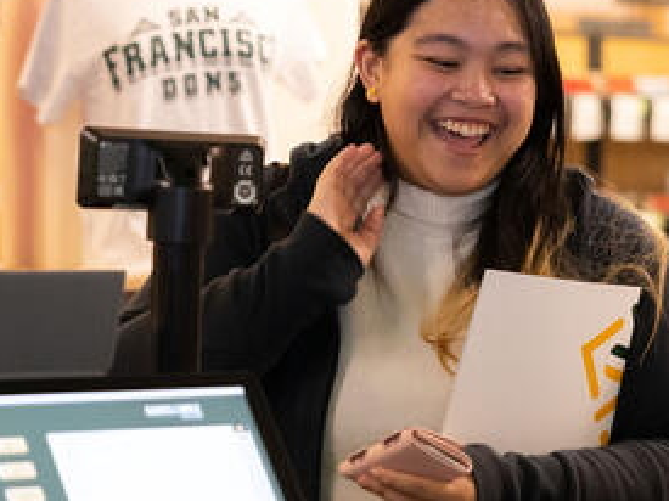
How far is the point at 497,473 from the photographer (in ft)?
6.67

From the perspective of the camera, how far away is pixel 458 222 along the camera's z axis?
2354 mm

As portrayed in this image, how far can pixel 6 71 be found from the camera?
4.91m

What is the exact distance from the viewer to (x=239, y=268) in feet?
7.70

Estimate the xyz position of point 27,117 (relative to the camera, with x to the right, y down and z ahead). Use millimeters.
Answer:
(-747, -324, 4945)

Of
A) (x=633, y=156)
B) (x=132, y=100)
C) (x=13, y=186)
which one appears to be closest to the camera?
(x=132, y=100)

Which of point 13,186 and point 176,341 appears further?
point 13,186

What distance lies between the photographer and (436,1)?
7.67 ft

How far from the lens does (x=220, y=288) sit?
7.48 ft

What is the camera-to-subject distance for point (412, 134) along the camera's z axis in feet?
7.62

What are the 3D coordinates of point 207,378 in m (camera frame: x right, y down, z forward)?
(-0.11, 0.11, 1.74)

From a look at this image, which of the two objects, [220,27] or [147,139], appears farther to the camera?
[220,27]

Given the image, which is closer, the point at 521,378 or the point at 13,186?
the point at 521,378

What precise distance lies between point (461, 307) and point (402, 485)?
39 centimetres

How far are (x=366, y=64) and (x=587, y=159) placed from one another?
516cm

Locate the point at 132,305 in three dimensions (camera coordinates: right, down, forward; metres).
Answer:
(-0.24, 0.07, 2.42)

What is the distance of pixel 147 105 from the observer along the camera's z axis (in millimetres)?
4204

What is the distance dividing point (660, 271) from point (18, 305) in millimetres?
769

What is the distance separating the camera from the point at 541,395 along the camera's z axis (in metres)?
2.19

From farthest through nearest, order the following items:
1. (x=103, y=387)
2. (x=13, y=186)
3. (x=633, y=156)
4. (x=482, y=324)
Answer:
(x=633, y=156), (x=13, y=186), (x=482, y=324), (x=103, y=387)

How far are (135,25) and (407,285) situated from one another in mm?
2067

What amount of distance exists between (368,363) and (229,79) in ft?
6.89

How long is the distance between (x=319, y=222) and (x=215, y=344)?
188 millimetres
